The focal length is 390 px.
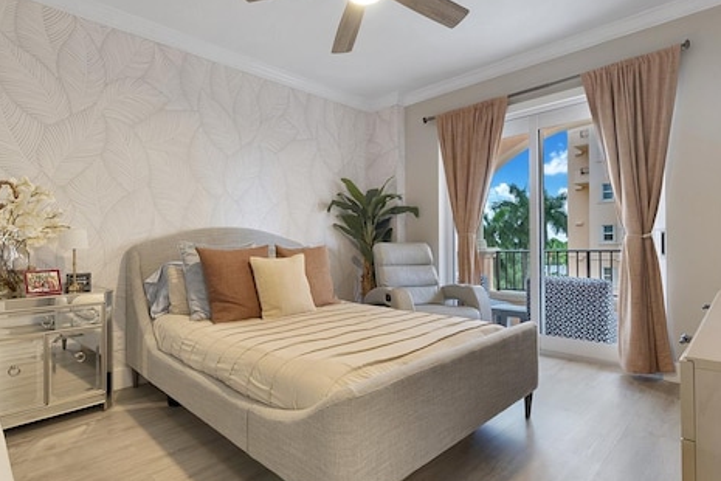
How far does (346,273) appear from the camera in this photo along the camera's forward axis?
4323 mm

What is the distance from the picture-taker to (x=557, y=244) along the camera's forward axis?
3.74 meters

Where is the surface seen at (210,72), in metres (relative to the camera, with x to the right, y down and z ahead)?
(-1.25, -1.38, 3.08)

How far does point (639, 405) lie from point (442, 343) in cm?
154

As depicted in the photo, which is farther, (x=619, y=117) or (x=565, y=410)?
(x=619, y=117)

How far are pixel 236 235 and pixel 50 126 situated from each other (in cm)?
143

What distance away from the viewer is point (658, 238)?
3142 millimetres

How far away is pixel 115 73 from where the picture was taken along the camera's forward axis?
256 cm

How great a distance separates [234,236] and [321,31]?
5.64 feet

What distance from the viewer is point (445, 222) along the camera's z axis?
4.28 meters

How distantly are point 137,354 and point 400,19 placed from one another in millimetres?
2942

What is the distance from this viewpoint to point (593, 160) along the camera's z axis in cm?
358

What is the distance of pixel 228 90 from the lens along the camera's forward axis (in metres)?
3.21

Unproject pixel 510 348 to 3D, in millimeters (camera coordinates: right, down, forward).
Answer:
(734, 539, 2083)

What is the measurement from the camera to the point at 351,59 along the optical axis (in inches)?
137

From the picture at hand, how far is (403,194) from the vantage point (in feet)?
14.5

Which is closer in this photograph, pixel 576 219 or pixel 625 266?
pixel 625 266

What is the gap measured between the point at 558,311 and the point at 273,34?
11.0 ft

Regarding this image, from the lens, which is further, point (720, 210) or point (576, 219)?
point (576, 219)

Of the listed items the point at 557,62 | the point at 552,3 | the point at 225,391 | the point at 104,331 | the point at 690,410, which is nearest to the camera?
the point at 690,410

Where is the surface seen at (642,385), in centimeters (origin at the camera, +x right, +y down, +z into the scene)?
(189, 98, 294)

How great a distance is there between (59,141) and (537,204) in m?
3.81

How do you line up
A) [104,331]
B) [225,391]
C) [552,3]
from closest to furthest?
[225,391] < [104,331] < [552,3]
